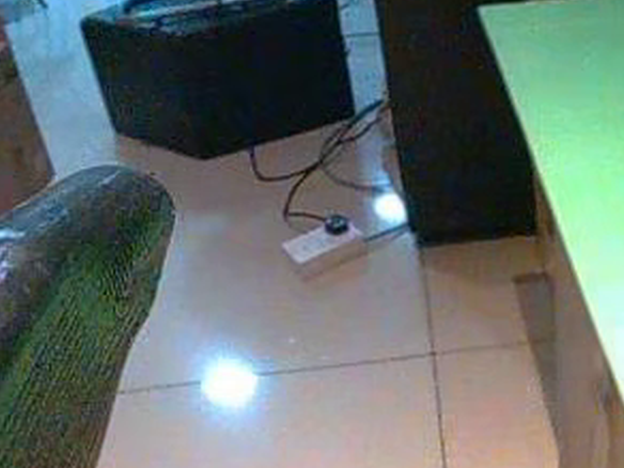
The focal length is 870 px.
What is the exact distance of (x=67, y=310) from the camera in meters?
0.08

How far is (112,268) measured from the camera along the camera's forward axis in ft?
0.29

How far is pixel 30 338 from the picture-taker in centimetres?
7.2

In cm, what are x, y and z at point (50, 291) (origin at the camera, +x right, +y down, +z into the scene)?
(-2.2, 0.5, 7.6)

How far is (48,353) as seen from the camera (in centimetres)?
7.4

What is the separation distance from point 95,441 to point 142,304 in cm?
1.7

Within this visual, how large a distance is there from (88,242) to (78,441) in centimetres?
1.8

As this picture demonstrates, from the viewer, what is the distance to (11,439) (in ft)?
0.23

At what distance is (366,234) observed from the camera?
1.41m

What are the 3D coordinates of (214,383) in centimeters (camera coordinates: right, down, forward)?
(-12.6, 19.8, 119.1)

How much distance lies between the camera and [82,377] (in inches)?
3.22

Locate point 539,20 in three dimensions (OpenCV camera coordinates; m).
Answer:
(0.221, -0.205, 0.813)

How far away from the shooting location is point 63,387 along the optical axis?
3.05 inches

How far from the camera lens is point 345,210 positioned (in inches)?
58.08
